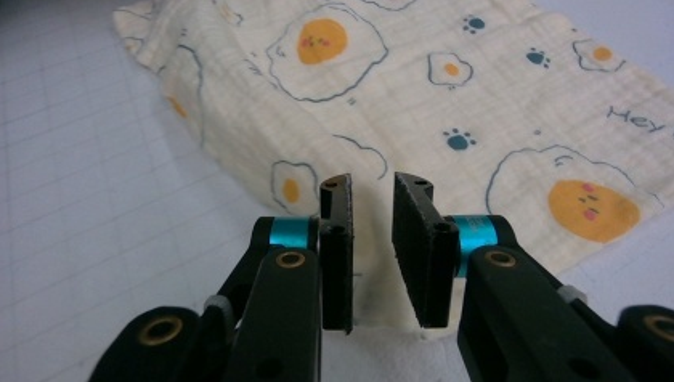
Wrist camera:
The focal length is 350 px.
How far does the spot at pixel (56, 349) lie from the point of view of this shot in inches? Number only.
5.6
Which is closer: the spot at pixel (124, 297), the spot at pixel (268, 32)?
spot at pixel (124, 297)
ok so the spot at pixel (438, 23) and the spot at pixel (361, 352), which one is further away from the camera in this shot
spot at pixel (438, 23)
Depth comparison between the spot at pixel (302, 56) and the spot at pixel (199, 347): which is farther?
spot at pixel (302, 56)
